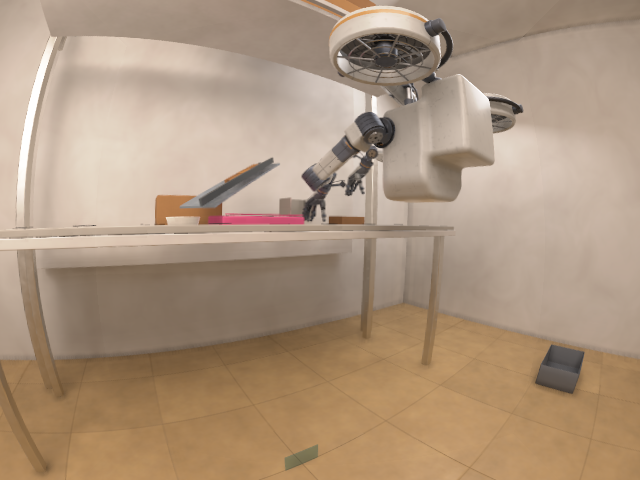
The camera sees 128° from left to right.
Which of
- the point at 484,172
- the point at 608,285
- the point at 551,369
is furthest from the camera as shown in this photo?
the point at 484,172

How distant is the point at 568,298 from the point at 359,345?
1.690 meters

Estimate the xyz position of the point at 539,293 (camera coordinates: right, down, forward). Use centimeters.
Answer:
(175.4, 42.8, 179.3)

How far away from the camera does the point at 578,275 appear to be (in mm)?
1520

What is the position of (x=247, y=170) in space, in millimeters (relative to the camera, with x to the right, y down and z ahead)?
(-309, -296, 1169)

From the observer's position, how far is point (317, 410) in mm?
1192

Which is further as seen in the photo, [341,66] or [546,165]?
[546,165]

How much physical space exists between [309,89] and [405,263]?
6.511ft

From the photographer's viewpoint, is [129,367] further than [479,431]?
Yes

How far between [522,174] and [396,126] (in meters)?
1.781

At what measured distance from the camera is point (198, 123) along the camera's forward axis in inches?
61.94

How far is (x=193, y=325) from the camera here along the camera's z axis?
175.4cm

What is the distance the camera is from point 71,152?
1136mm

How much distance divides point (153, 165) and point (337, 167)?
1175mm

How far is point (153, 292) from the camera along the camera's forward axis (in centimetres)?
159.0

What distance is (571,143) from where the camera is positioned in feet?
4.924

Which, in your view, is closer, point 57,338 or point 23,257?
point 23,257

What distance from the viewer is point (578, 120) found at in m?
1.415

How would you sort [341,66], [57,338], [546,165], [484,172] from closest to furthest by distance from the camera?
[341,66] < [57,338] < [546,165] < [484,172]

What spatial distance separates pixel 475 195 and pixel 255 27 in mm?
2163

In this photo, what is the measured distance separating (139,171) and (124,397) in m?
1.243

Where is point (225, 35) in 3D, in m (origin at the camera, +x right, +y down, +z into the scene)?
(-0.488, -1.056, 1.160)

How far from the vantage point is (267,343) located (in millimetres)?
1943
